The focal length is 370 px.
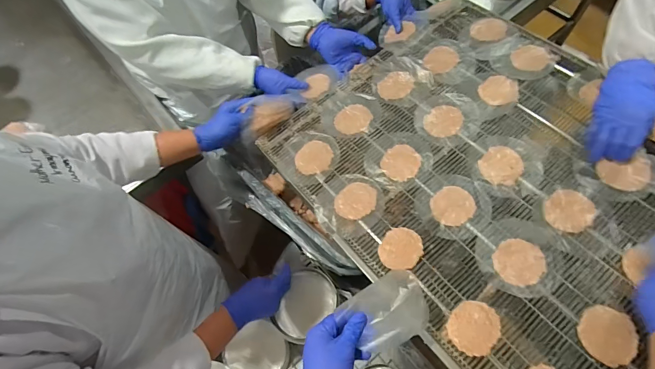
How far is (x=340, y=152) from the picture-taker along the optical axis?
27.81 inches

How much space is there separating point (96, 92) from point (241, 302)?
988mm

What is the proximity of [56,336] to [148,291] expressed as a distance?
0.523 ft

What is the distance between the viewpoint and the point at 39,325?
1.340 ft

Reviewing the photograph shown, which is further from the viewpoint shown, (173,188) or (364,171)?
(173,188)

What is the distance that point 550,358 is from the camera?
516 mm

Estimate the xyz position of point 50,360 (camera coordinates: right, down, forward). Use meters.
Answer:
(-0.330, 0.209, 0.436)

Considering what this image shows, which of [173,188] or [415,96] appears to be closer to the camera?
[415,96]

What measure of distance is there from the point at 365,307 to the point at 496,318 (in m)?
0.205

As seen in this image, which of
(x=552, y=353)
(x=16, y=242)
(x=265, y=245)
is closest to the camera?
(x=16, y=242)

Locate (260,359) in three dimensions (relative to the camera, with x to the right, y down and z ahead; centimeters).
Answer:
(-14.2, 37.1, 77.6)

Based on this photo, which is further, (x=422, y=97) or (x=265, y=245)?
(x=265, y=245)

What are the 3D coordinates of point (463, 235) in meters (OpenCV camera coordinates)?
(0.223, 0.084, 0.599)

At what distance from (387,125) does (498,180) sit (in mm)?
228

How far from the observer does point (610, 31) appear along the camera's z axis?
25.00 inches

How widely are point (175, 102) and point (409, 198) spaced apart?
708mm

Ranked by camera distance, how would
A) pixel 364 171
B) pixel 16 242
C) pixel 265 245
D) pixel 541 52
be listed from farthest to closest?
pixel 265 245 > pixel 541 52 > pixel 364 171 > pixel 16 242

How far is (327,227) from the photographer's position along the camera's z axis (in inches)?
25.13

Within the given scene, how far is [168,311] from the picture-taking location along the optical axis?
0.663 meters

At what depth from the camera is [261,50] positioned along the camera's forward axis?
1.749 meters

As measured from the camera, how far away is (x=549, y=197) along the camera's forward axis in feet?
1.987

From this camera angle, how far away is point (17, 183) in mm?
452

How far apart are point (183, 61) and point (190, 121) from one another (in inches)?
10.36
